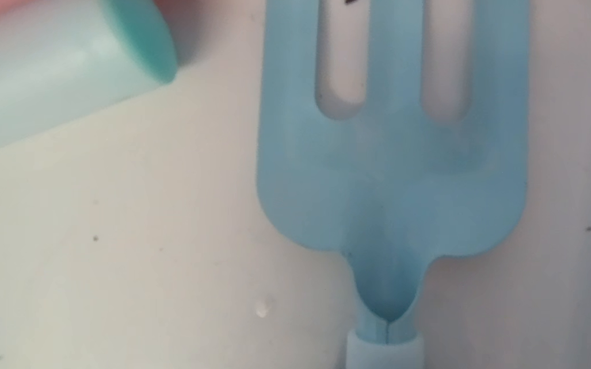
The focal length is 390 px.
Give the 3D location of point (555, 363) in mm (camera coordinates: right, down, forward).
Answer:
(66, 42, 88)

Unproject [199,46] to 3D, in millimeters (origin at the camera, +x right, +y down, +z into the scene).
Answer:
(-22, -32, 101)

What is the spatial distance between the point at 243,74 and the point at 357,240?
48 mm

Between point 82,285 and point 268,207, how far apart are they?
0.158ft

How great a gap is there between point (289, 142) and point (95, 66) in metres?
0.043

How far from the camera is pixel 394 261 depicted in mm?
95

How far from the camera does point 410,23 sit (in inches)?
3.80

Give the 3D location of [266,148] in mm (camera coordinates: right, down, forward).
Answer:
(-6, -9, 99)

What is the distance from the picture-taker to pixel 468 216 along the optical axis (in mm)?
91

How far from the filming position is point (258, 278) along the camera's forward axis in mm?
99

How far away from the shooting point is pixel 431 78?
0.316 ft

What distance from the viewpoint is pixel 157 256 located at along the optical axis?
0.334ft

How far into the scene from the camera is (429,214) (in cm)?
9.3

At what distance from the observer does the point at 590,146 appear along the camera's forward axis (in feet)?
0.282

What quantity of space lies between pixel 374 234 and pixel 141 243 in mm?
57

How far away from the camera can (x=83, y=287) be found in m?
0.104

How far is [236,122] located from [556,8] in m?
0.085

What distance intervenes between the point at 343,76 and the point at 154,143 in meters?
0.049
